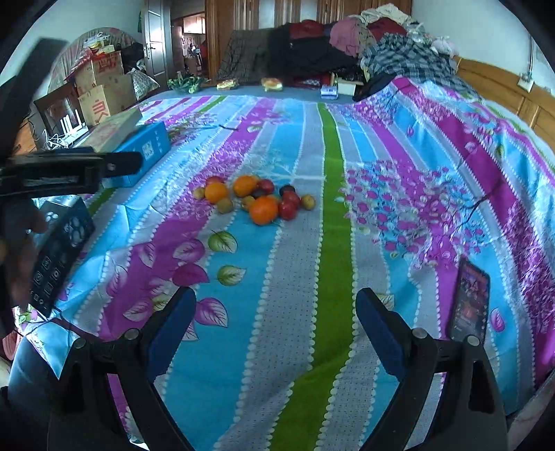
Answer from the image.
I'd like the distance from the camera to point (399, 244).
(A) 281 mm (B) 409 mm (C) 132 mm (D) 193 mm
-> A
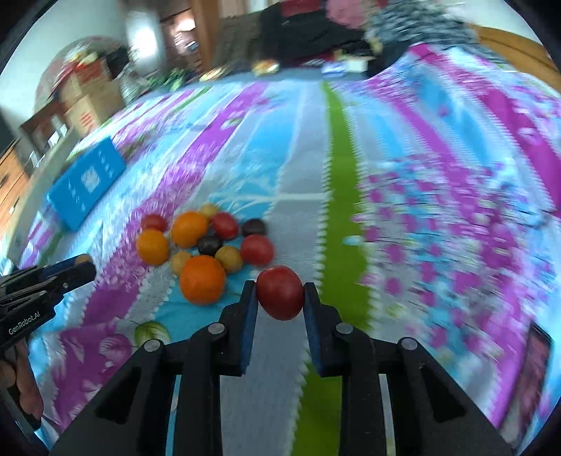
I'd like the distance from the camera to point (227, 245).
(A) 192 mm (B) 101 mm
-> A
